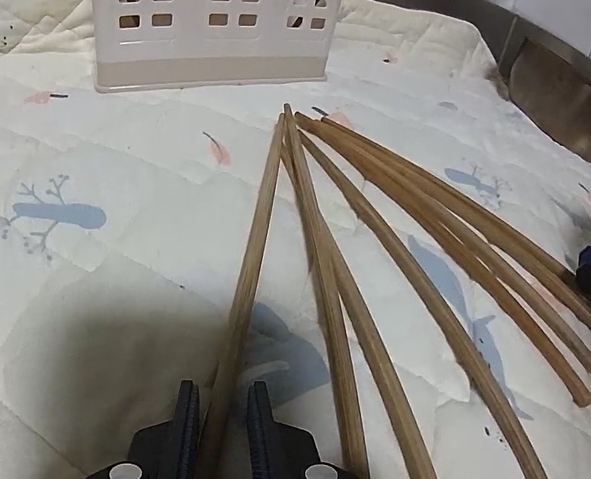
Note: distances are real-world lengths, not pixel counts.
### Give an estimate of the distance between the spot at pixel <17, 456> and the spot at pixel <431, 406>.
about 0.14 m

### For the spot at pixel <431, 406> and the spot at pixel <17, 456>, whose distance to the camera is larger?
the spot at pixel <431, 406>

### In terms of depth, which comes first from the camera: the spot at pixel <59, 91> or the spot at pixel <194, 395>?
the spot at pixel <194, 395>

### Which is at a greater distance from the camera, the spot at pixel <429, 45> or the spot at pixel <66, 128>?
the spot at pixel <429, 45>

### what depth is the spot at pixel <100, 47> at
about 0.24 m

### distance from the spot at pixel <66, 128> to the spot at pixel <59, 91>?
about 0.06 m

